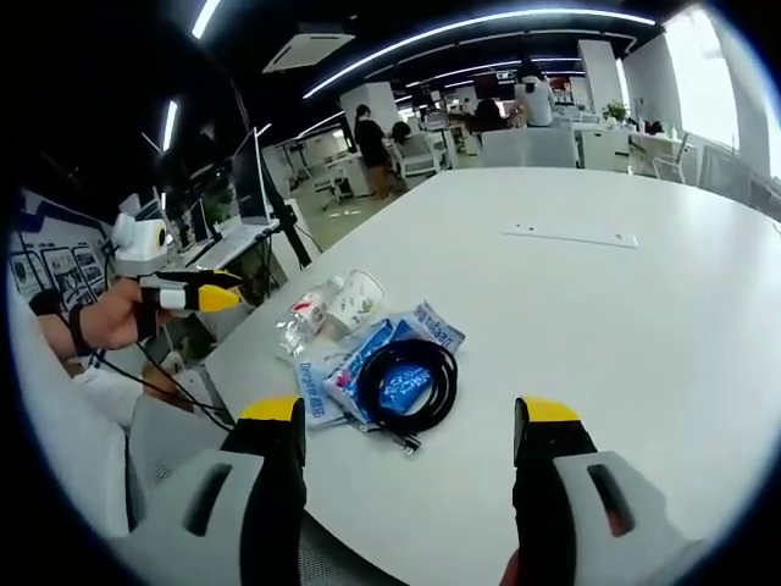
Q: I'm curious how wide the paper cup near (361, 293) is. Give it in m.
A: Approximately 0.052 m.
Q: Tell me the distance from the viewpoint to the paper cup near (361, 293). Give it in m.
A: The depth is 0.372 m.
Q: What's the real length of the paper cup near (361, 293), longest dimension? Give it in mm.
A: Roughly 92 mm.
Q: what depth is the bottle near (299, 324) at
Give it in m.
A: Looks like 0.382 m.
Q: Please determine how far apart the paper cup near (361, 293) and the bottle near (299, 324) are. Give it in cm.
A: It comes to 11.5 cm.
